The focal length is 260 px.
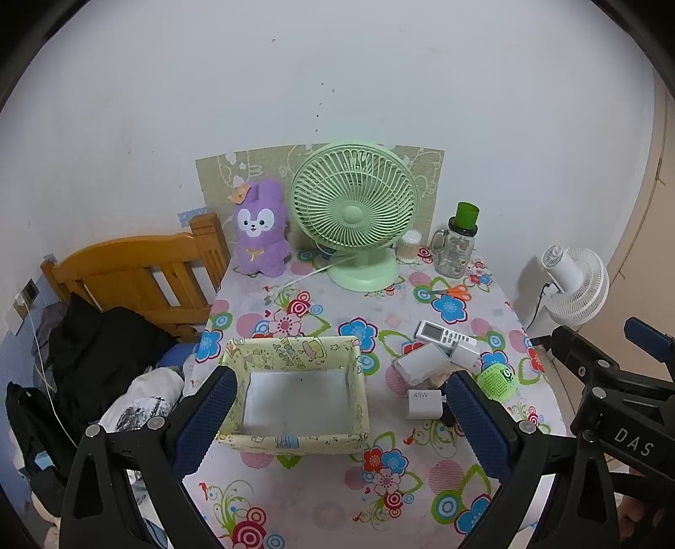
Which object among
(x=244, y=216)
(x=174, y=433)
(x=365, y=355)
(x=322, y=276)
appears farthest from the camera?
(x=322, y=276)

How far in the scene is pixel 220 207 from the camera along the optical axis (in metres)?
0.584

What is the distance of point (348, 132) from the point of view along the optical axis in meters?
0.488

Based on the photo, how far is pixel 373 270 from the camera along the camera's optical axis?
59.5cm

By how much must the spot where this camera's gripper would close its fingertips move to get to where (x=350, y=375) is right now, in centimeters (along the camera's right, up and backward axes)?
(1.5, -8.4, -24.2)

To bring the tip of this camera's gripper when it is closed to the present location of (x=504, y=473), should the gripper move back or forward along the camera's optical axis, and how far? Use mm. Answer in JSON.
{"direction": "back", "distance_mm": 75}

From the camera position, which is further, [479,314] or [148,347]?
[148,347]

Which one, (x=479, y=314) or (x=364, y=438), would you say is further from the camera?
(x=479, y=314)

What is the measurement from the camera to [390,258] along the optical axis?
0.626 m

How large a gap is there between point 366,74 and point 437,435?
686 millimetres

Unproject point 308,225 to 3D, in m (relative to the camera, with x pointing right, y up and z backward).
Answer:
(-0.057, 0.123, -0.449)

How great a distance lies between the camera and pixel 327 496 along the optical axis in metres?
0.285

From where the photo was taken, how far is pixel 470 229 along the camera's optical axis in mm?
517

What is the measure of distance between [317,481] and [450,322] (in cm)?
39.7

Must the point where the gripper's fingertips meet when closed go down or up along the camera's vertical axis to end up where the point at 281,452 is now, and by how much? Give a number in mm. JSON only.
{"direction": "down", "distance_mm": 182}

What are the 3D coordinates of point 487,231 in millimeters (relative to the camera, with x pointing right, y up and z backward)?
(450, 193, -682)

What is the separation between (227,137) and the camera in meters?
0.464

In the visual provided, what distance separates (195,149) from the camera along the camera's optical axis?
467mm

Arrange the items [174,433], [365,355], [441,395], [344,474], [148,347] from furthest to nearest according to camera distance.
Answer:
[148,347] → [365,355] → [441,395] → [344,474] → [174,433]

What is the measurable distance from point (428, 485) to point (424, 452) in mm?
56

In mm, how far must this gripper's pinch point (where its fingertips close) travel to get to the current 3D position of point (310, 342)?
246

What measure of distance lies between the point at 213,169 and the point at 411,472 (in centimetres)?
71.9

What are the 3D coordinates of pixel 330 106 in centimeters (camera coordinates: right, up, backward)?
(-2.0, 39.7, -44.3)

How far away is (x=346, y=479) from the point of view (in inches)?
11.97

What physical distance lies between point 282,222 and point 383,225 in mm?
257

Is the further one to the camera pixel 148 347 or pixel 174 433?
pixel 148 347

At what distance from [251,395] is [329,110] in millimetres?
573
